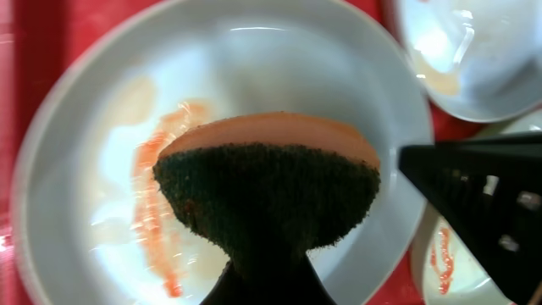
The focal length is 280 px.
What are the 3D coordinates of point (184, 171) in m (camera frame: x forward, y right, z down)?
(0.063, -0.020, 0.004)

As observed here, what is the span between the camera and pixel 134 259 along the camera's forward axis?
5.05 inches

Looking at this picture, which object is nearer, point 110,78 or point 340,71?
point 110,78

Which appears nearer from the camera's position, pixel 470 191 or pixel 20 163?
pixel 20 163

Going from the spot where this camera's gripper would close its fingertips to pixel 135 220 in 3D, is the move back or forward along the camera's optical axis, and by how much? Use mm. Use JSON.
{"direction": "forward", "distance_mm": 28}

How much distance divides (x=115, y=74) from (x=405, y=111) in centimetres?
13.9

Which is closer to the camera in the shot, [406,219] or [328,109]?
[328,109]

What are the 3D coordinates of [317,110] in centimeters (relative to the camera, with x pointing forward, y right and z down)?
(13.9, 2.3, -2.2)

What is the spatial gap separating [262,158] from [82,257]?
109 mm

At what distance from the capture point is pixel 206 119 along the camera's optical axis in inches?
4.76

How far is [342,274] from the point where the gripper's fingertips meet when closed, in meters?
0.107

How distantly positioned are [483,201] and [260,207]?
12.4cm

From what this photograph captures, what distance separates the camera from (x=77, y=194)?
0.111 meters

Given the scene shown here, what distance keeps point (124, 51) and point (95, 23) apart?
0.040 feet

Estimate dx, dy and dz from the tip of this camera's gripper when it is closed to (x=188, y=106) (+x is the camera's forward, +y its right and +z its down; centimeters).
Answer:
(2.1, -3.4, -5.4)

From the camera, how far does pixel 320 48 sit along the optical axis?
0.130m

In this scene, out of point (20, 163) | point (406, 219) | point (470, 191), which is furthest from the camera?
point (406, 219)

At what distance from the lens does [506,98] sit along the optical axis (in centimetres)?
17.4

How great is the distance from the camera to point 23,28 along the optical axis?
90mm

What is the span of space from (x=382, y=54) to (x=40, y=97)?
14.6cm

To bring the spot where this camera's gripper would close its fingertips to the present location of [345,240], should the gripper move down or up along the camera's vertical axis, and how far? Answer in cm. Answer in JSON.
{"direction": "down", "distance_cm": 2.2}

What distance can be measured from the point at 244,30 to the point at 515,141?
0.123 meters

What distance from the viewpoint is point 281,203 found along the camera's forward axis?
0.201 ft

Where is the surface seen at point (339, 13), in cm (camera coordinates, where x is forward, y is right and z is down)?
(12.4, 3.1, -6.4)

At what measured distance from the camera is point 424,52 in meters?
0.150

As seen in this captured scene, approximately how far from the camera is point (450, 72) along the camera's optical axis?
0.162 m

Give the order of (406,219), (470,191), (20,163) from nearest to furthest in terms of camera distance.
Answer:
(20,163)
(470,191)
(406,219)
